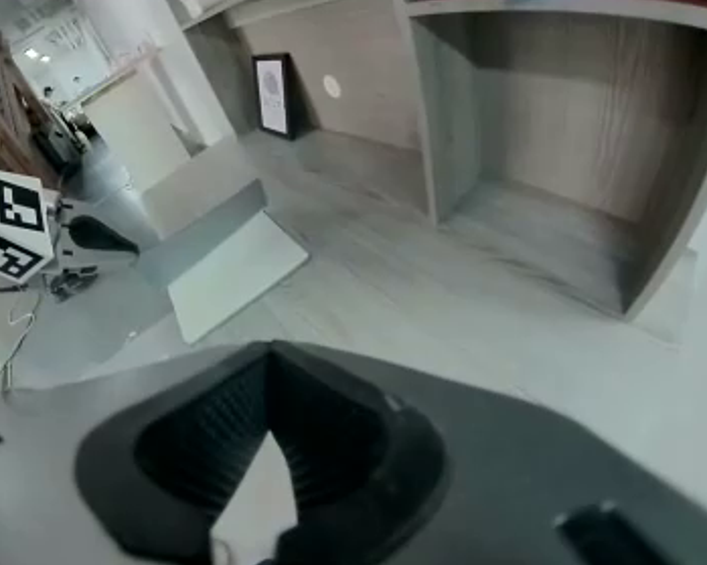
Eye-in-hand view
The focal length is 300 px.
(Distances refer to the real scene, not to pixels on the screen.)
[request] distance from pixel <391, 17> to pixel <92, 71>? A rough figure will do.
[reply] 525 centimetres.
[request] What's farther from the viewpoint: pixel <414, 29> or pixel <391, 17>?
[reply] Pixel <391, 17>.
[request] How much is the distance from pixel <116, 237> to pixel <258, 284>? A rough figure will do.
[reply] 20 centimetres.
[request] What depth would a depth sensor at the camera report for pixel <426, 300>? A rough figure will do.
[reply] 37 centimetres.
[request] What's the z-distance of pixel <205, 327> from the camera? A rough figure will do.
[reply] 39 centimetres.
